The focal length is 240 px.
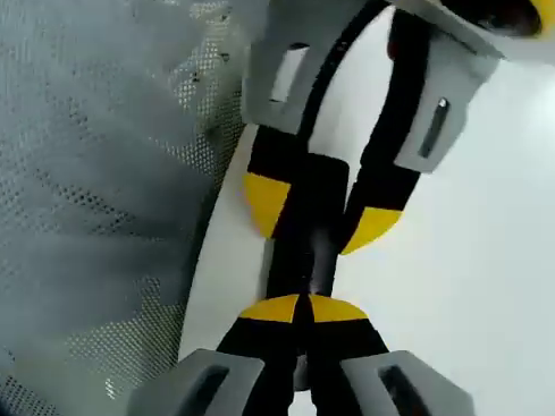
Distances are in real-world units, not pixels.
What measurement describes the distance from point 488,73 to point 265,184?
107mm

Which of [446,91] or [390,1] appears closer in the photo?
[390,1]

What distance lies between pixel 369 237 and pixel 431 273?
0.073 meters

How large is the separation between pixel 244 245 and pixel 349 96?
0.420 feet

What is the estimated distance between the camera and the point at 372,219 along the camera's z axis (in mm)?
108

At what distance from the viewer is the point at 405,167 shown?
0.286 feet

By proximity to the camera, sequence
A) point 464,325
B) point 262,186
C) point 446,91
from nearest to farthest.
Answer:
point 446,91 < point 262,186 < point 464,325

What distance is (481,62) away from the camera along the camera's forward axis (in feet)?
0.162

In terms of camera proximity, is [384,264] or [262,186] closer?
[262,186]

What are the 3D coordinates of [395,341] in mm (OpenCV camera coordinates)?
(79, 97, 133)

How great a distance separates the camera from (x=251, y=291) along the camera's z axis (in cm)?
14.0

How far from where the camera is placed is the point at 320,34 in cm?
6.1

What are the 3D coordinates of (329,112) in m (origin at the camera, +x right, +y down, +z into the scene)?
(0.036, -0.067, 0.155)

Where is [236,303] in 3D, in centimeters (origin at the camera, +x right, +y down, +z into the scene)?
(-2.6, 5.9, 13.9)

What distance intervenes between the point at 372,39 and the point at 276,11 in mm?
170

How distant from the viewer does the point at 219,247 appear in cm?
14.4

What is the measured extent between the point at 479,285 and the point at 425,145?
149 mm

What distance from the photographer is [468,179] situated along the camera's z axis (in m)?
0.150

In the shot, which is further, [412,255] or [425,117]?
[412,255]

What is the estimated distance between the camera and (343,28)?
0.058 meters

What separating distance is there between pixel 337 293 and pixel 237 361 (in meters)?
0.096

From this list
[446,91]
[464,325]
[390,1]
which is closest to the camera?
[390,1]

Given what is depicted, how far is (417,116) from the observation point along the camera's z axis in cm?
7.3
